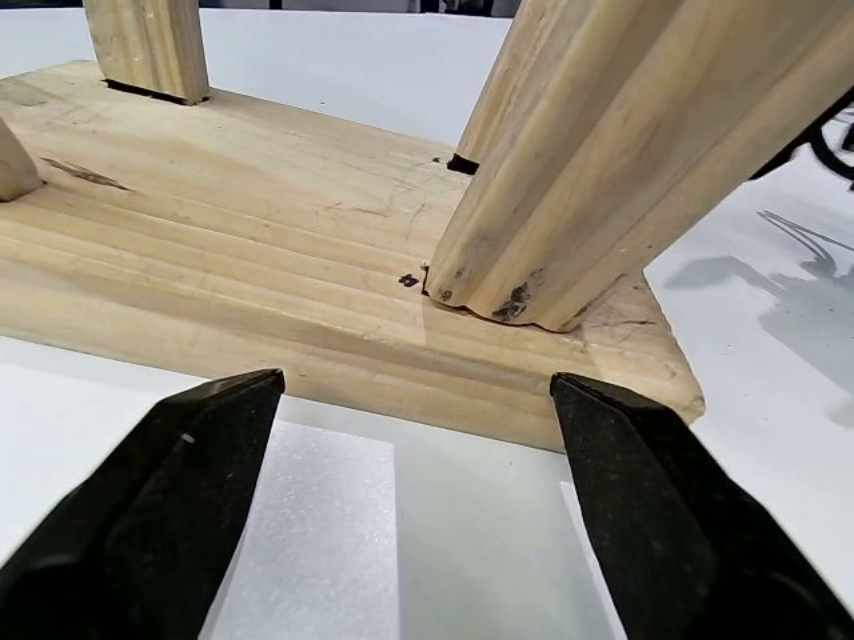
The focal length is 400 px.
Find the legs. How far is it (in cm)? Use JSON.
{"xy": [627, 160], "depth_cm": 8.3}
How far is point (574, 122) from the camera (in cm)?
7.9
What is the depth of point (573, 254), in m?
0.103
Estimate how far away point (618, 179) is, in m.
0.087
